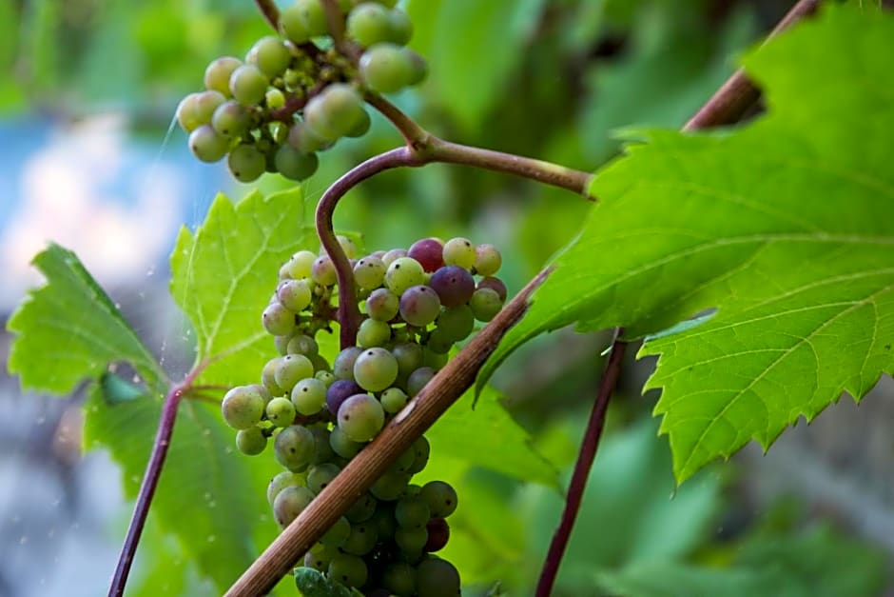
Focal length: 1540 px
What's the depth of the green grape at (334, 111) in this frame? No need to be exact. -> Approx. 301 millimeters
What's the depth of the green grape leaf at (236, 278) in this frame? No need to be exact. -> Approx. 407 millimeters
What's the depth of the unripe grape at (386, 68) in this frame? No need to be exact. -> Approx. 296 millimeters
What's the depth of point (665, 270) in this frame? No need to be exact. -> Approx. 295 millimeters
